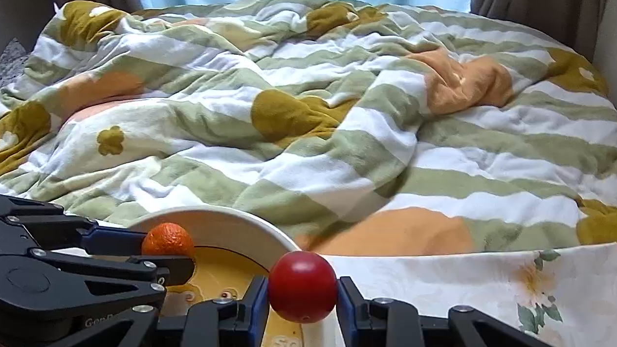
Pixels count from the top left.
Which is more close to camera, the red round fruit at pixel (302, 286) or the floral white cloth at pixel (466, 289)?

The red round fruit

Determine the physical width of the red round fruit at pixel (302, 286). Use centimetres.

About 2.6 centimetres

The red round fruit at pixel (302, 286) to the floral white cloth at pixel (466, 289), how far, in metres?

About 0.154 metres

